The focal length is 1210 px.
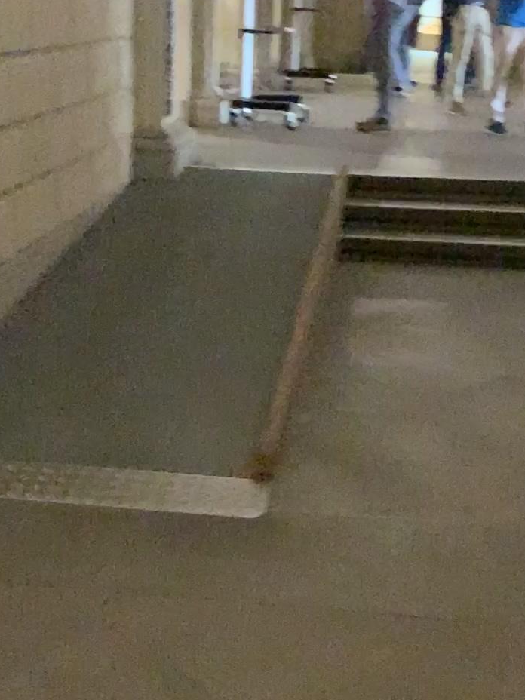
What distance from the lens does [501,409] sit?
14.8 ft

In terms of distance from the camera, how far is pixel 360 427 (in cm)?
430

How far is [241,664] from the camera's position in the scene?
2774mm

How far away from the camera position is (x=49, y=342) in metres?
4.78

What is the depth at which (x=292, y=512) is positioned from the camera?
3.61 metres

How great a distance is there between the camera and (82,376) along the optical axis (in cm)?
450

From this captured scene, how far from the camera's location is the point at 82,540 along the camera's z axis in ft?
11.1

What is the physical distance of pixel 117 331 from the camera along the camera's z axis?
4917 millimetres

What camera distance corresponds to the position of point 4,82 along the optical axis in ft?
15.3
